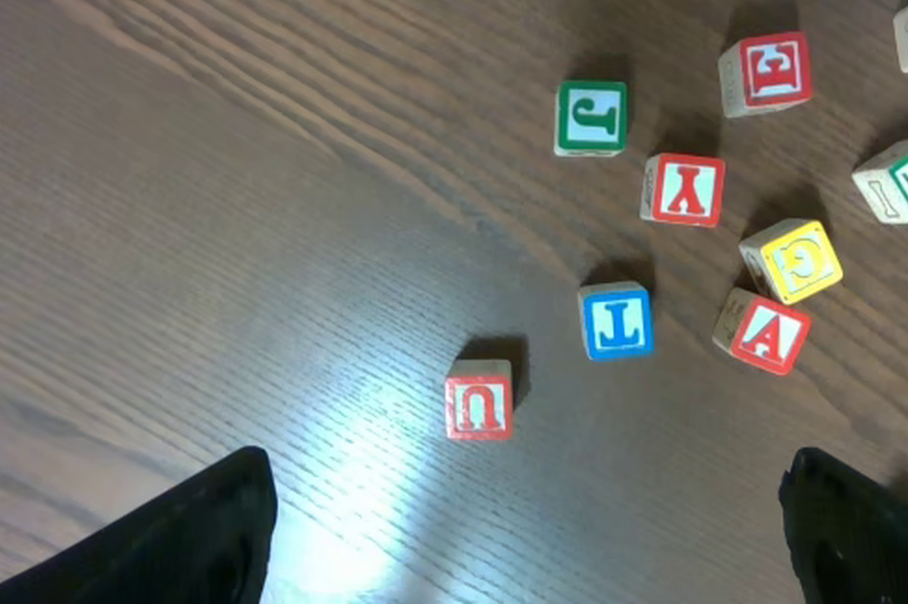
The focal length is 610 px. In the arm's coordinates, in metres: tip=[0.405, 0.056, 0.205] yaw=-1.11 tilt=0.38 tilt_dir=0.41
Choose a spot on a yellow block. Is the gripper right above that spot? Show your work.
Yellow block: at (804, 267)
Spot straight below the gripper: (513, 303)
Offset right in the picture ≈ 0.131 m
Offset up in the picture ≈ 0.022 m
Picture right, in the arm's axes = (cos(yaw), sin(yaw)) = (cos(-1.11), sin(-1.11)) = (0.445, -0.896)
Picture up, in the arm's axes = (-sin(yaw), cos(yaw)) = (0.896, 0.445)
Move = offset right * picture right + offset up * picture up = 0.131 * (0.445, -0.896) + 0.022 * (0.896, 0.445) = (0.078, -0.108) m
Goal = tip + move = (0.405, 0.056) + (0.078, -0.108) = (0.483, -0.052) m
Length of the move = sqrt(0.078^2 + (-0.108)^2) = 0.133 m
Lined up (within 0.02 m)? 0.133 >= 0.02, so no
